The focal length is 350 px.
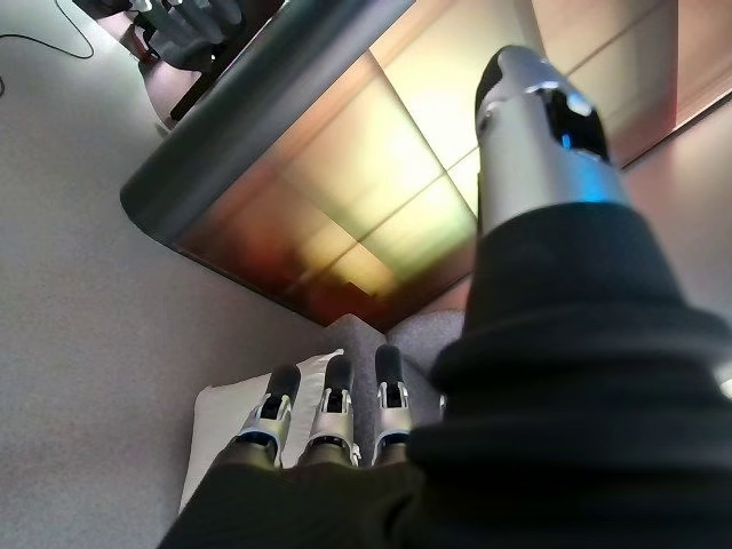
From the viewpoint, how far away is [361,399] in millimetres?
818

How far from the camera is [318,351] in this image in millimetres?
988

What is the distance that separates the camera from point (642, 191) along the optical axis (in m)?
1.335

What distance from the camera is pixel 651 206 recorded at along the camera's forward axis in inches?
50.97
